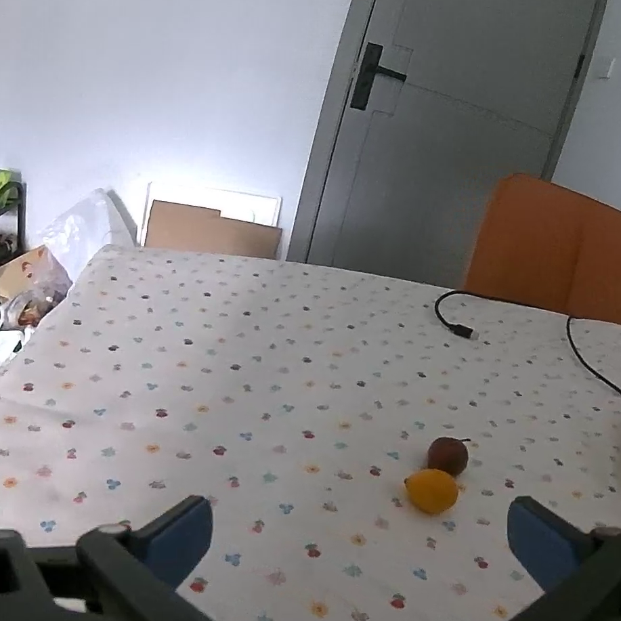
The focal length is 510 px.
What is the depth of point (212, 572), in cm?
20.4
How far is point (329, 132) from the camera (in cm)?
152.6
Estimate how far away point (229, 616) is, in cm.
18.8
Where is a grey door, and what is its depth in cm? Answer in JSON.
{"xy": [436, 100], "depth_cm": 151.4}
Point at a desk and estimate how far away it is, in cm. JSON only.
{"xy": [233, 364], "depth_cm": 34.6}
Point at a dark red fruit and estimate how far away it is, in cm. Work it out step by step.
Pixel: (447, 456)
Endpoints: (428, 449), (468, 462)
Size in the image = √((468 − 428)² + (462 − 449)²) = 42 px
Actual size ≈ 2.6 cm
Distance = focal length × actual size ÷ size in the image = 510 × 2.6 ÷ 42 = 31.6 cm
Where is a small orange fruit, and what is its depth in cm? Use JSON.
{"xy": [433, 489], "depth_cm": 26.9}
